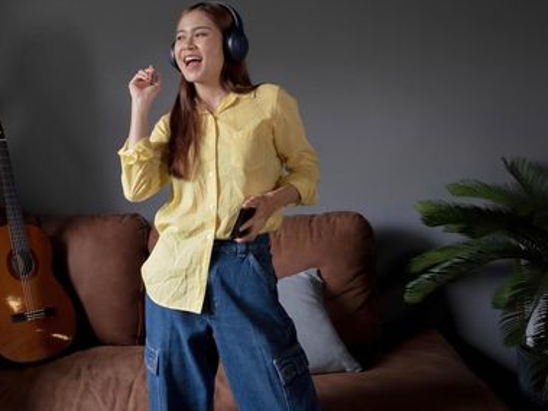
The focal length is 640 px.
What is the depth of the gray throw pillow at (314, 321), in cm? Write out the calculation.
Edge pixels: (295, 274), (339, 372)
Physical span ≈ 33.7 cm
Span in pixels = √((339 − 295)² + (372 − 274)²) = 107 px
Distance from the camera = focal length × physical span / span in pixels = 640 × 33.7 / 107 = 201.6 cm
